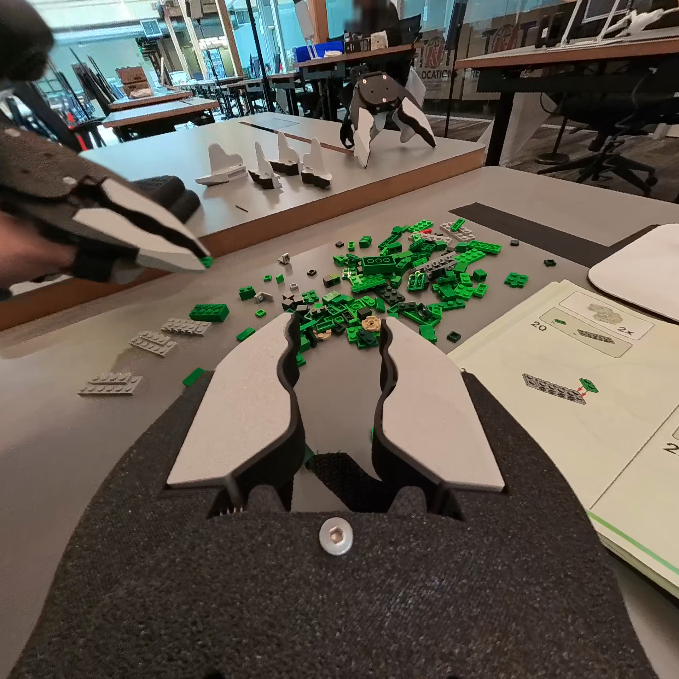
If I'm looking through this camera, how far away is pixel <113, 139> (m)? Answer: 3.461 m.
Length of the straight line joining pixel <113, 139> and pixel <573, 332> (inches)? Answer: 196.7 in.
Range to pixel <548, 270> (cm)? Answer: 27.2 cm.
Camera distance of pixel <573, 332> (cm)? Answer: 21.2 cm.
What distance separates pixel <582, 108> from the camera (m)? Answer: 1.595 m.
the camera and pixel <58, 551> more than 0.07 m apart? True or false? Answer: True.
